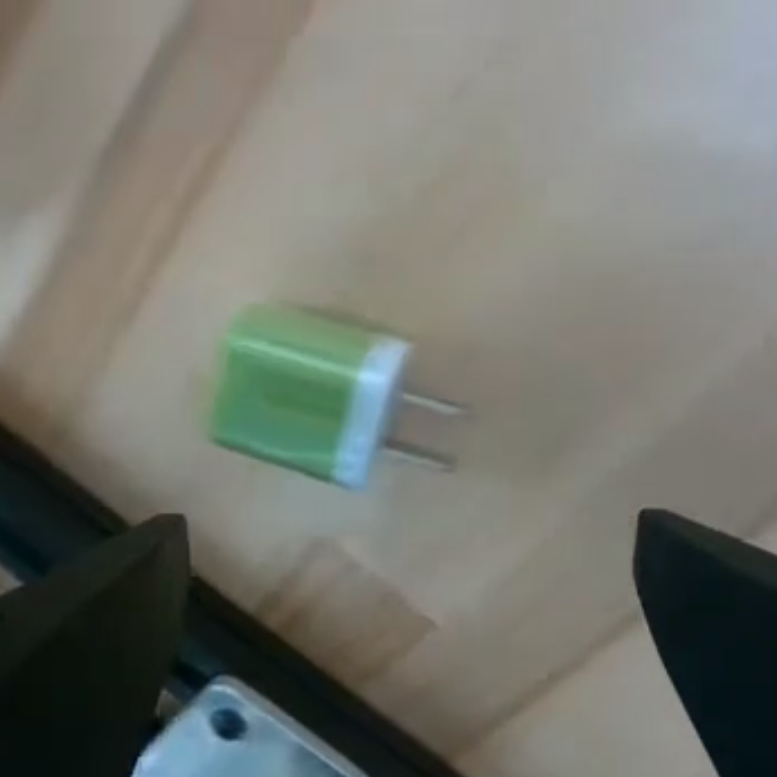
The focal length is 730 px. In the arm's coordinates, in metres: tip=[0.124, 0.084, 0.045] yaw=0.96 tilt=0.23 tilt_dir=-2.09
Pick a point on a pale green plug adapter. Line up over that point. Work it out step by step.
Pale green plug adapter: at (311, 374)
Spot straight below the gripper: (454, 404)
Offset right in the picture ≈ -0.025 m
Offset up in the picture ≈ 0.013 m
Picture right, in the arm's axes = (cos(yaw), sin(yaw)) = (cos(0.96), sin(0.96)) = (0.574, 0.819)
Picture up, in the arm's axes = (-sin(yaw), cos(yaw)) = (-0.819, 0.574)
Move = offset right × picture right + offset up × picture up = -0.025 × (0.574, 0.819) + 0.013 × (-0.819, 0.574) = (-0.025, -0.013) m
Target = tip + move = (0.124, 0.084) + (-0.025, -0.013) = (0.099, 0.071) m
Length of the move = √((-0.025)² + (-0.013)²) = 0.028 m
Lined up already (within 0.02 m)? 0.028 ≥ 0.02, so no
